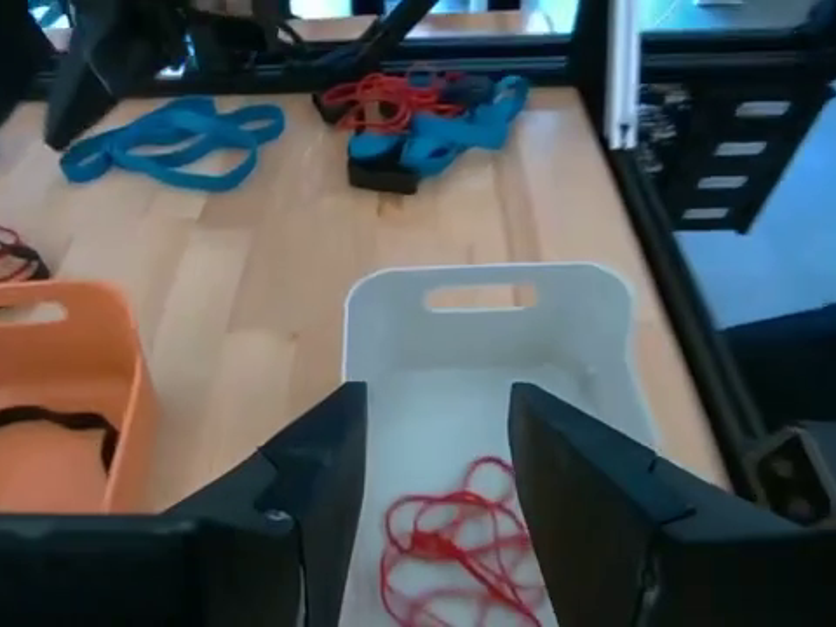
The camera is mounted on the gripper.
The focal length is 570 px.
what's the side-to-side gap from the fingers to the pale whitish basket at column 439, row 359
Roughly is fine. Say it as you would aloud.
Twenty-three millimetres right.
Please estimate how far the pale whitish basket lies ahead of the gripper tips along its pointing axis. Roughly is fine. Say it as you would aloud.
Two hundred five millimetres.
